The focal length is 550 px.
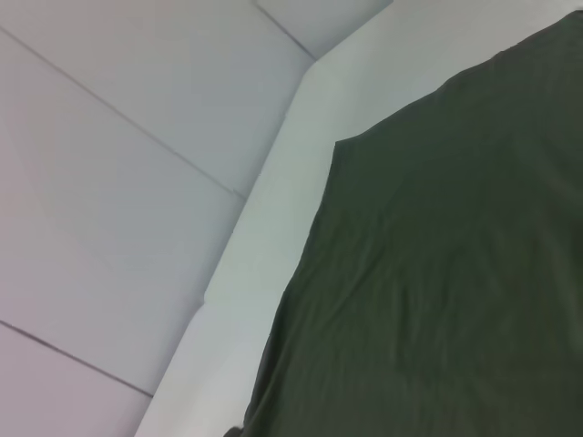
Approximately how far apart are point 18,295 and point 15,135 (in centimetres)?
24.0

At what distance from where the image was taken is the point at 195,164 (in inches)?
39.15

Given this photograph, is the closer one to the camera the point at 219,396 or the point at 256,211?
the point at 219,396

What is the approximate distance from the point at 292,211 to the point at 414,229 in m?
0.299

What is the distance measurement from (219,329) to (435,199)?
0.391 metres

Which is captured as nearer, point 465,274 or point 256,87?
point 465,274

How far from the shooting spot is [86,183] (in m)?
0.881

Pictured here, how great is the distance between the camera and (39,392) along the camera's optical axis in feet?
2.587

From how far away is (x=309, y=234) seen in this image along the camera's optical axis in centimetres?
74.2

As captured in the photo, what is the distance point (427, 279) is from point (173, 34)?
742 millimetres

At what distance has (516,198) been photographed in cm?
46.9

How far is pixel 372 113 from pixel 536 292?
460 mm

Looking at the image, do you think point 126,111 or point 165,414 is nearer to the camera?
point 165,414

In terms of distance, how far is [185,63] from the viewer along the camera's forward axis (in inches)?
40.31

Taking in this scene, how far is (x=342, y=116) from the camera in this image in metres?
0.885

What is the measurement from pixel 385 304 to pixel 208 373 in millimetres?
327

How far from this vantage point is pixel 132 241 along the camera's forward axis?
0.903m

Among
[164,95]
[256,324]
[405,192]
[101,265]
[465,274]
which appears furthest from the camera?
[164,95]

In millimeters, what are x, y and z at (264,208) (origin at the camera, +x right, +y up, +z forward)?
(-54, 22, 932)

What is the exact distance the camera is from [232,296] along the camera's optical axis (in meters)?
0.827

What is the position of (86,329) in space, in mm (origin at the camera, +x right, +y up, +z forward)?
(-318, -164, 839)

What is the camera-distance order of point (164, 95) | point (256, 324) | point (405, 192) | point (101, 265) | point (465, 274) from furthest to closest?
point (164, 95), point (101, 265), point (256, 324), point (405, 192), point (465, 274)

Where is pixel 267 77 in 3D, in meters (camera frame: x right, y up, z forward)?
(-0.060, 0.291, 1.125)
